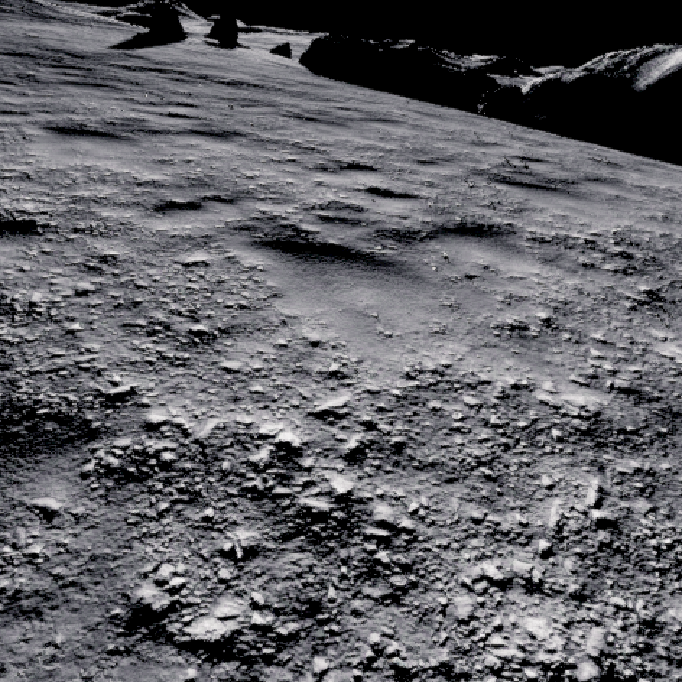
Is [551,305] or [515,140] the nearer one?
[551,305]

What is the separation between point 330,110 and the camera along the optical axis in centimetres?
935

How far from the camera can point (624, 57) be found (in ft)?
67.6

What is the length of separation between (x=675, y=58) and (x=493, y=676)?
24.0m

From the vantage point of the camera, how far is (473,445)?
6.86ft

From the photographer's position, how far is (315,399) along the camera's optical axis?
2166 mm

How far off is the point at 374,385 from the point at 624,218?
483cm

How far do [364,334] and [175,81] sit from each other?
10.1 metres

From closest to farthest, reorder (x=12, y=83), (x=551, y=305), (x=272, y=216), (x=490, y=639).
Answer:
(x=490, y=639) < (x=551, y=305) < (x=272, y=216) < (x=12, y=83)

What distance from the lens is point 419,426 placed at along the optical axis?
6.99 feet

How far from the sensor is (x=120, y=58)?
11.9 metres

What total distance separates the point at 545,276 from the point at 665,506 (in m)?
2.15

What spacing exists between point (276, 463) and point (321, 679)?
71 cm

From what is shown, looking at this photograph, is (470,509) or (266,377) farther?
(266,377)

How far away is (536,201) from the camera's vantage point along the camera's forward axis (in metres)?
5.68

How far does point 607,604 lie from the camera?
5.30 feet

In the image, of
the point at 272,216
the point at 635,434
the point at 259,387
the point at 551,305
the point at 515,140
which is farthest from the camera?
the point at 515,140

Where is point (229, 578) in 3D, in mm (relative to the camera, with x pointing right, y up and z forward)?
(-347, -720, 1454)

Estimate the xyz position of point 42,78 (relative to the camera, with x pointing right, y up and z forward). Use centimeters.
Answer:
(-575, 505, 815)

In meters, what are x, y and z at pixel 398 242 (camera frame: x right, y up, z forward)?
(0.48, 0.85, 3.92)

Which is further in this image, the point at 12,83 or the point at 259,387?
the point at 12,83

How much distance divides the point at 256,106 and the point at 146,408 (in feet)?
27.4

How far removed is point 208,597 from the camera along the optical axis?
1.40 metres
